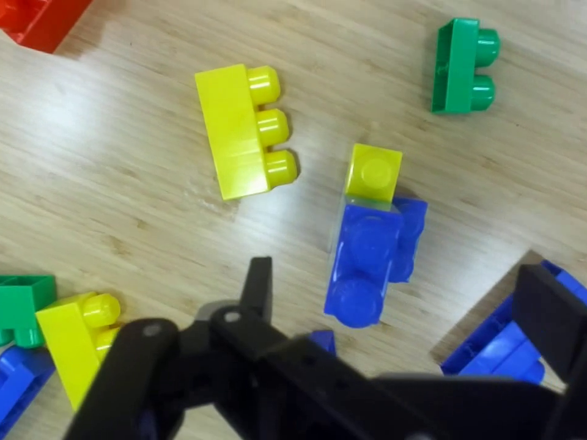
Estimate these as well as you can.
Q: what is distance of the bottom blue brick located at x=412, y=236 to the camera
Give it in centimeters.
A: 32.1
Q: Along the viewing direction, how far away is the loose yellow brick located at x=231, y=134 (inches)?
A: 13.2
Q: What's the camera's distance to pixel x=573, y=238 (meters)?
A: 0.351
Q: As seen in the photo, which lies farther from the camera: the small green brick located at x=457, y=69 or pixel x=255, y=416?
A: small green brick located at x=457, y=69
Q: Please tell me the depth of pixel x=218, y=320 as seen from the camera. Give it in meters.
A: 0.113
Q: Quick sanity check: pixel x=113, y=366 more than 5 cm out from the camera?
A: yes
